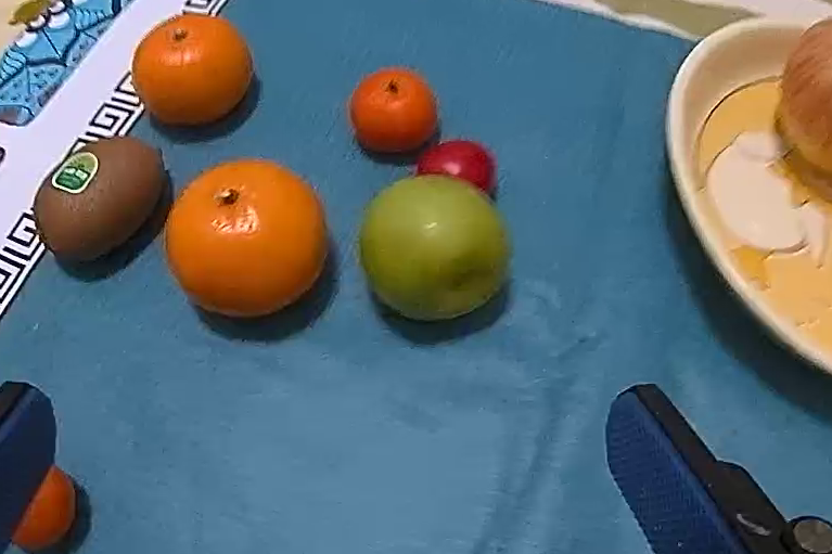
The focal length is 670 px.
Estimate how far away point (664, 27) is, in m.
0.591
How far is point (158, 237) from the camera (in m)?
0.288
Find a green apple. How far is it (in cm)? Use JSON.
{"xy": [435, 254], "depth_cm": 21.4}
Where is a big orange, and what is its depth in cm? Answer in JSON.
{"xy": [248, 244], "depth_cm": 22.7}
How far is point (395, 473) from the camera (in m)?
0.216
